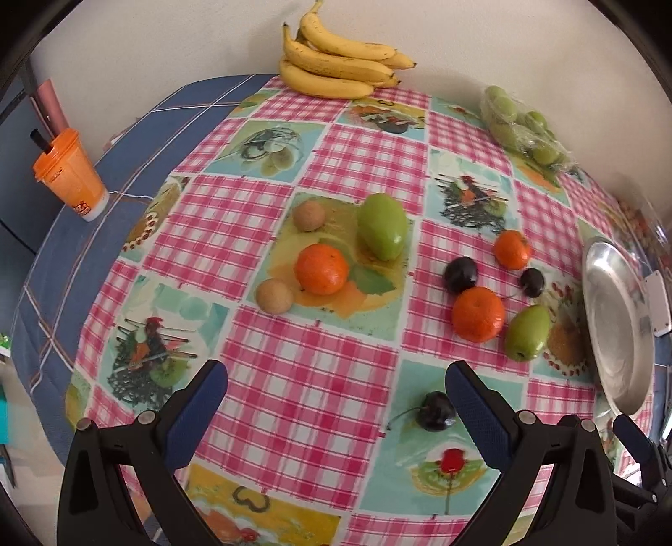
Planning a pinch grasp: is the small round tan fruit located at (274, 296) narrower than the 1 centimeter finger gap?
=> no
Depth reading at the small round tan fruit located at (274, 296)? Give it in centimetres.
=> 17.0 centimeters
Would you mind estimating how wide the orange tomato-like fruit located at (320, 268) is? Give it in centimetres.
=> 3.7 centimeters
